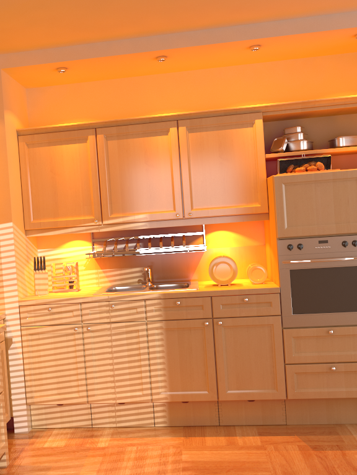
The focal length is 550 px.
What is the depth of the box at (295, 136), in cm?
403.9
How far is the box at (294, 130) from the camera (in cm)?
403.8
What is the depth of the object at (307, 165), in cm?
378.9
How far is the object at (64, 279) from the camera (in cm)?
428.2
